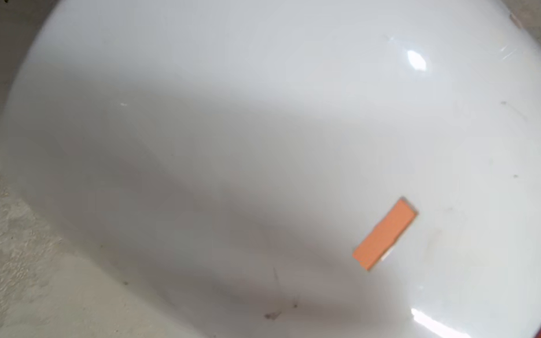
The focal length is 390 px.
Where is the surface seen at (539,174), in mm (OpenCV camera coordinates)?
(88, 2, 118)

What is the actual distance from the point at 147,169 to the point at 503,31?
128mm

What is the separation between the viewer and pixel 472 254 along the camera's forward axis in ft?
0.37

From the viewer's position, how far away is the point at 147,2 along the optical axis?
0.11 metres

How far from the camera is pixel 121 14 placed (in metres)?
0.11

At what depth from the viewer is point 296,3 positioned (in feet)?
0.36

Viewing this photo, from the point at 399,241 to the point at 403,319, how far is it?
0.075ft

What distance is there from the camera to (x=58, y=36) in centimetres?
10.9

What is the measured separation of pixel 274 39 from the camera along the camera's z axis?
10.8 cm

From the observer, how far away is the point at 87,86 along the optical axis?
111 millimetres

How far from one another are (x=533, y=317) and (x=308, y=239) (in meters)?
0.07

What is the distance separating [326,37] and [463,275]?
0.08 m

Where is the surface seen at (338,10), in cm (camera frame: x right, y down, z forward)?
(2.0, -4.2, 11.1)

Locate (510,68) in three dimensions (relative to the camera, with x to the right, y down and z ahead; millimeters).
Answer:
(83, -32, 126)

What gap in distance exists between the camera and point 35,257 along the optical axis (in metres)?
0.29

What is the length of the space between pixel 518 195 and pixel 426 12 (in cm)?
6.2

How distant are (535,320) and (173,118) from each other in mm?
122

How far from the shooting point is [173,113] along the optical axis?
0.359 feet
